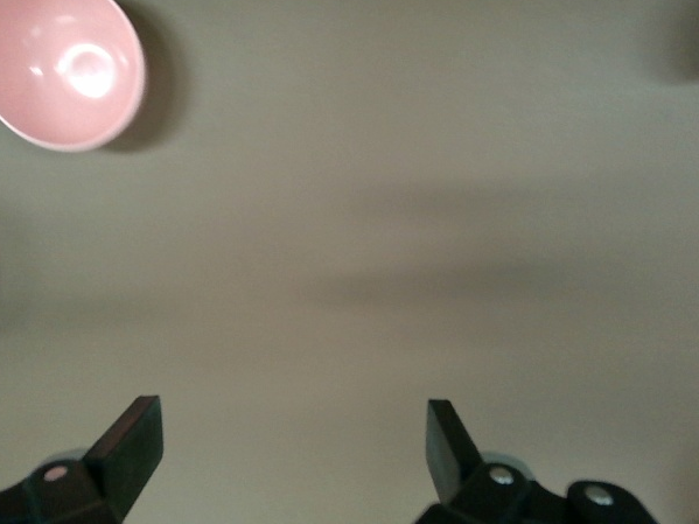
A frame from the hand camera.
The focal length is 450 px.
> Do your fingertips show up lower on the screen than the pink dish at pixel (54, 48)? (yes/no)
yes
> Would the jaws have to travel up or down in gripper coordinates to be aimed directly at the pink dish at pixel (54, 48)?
up
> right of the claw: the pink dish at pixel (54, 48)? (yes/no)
no
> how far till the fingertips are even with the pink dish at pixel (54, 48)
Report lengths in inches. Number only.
10.2
